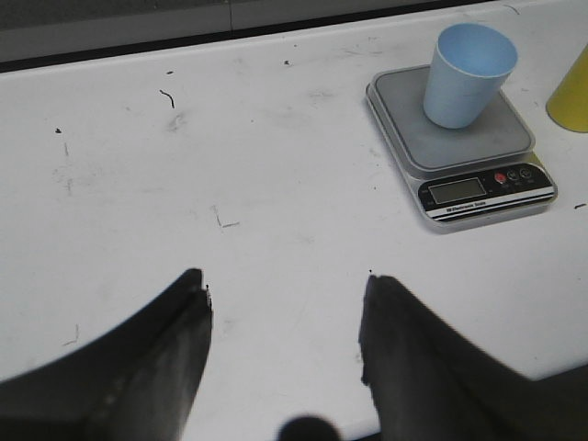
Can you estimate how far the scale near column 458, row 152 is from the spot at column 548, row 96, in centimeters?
Around 19.9 centimeters
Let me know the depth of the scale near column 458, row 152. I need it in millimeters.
Around 462 millimeters
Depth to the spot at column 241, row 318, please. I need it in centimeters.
Around 39.5 centimeters
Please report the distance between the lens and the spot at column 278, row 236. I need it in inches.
Around 17.4 inches
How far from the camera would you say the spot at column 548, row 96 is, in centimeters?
Around 56.7 centimeters
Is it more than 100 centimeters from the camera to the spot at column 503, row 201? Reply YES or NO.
NO
